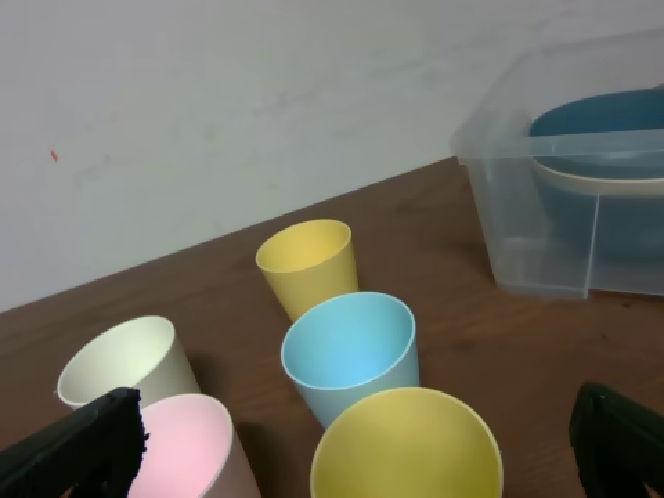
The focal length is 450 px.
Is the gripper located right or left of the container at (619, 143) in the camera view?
left

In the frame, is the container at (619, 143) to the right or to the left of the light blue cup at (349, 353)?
right

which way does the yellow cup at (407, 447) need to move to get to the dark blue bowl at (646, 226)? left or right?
right

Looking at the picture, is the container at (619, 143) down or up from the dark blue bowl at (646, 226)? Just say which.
up

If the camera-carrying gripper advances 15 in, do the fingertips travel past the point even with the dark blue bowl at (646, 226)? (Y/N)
Y

